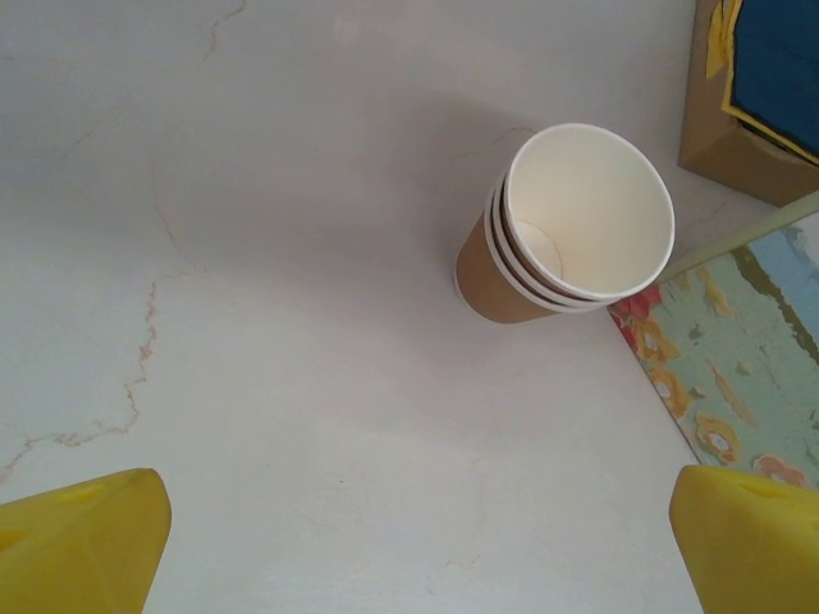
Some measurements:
If the unlidded paper cup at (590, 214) were pushed directly toward the centre of the photo, which way would it move in the image, left or right?
left
To centre the unlidded paper cup, which direction would be counterproductive to pan, left or right?
left
